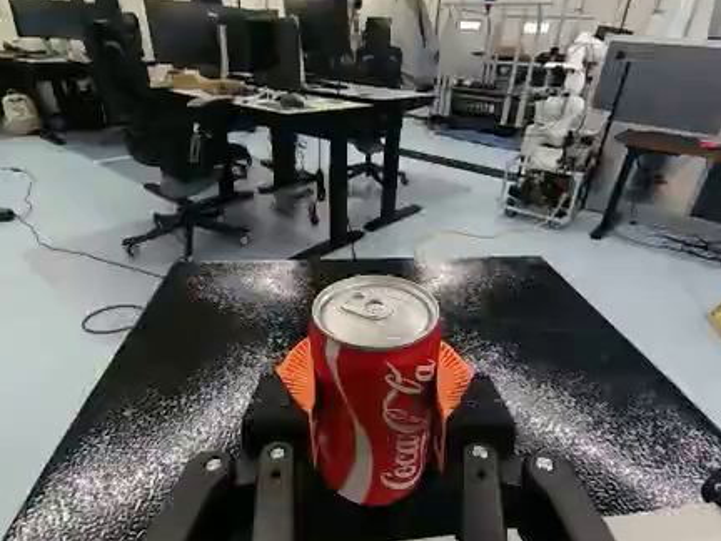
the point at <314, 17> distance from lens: 1.998 m
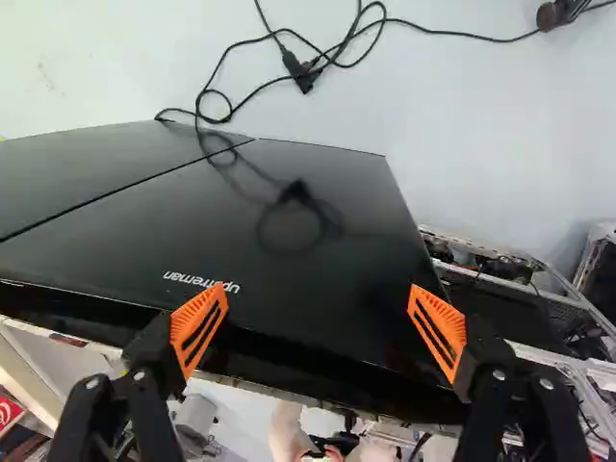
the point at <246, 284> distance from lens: 0.213 m
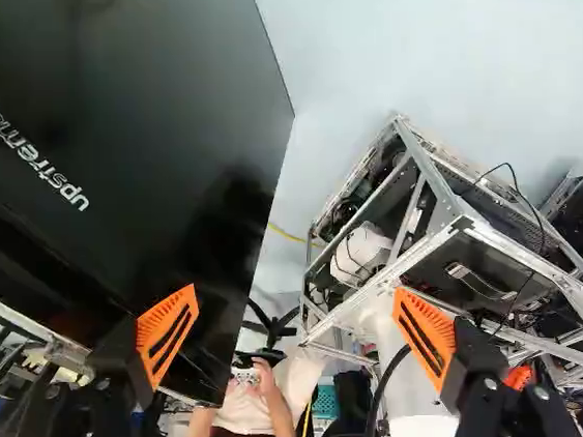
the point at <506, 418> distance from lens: 0.091 m
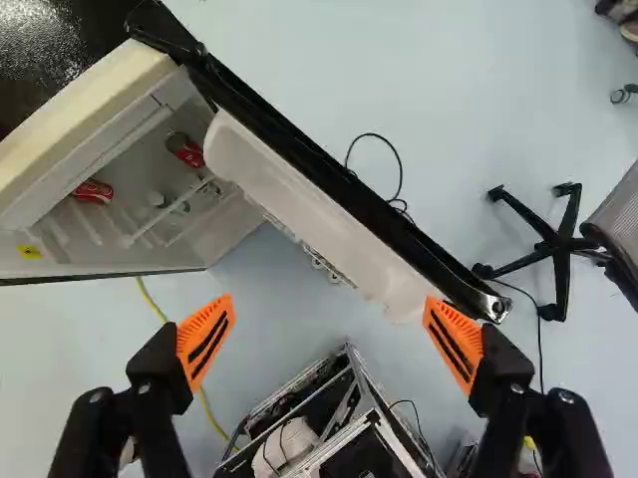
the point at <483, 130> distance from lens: 1.132 m
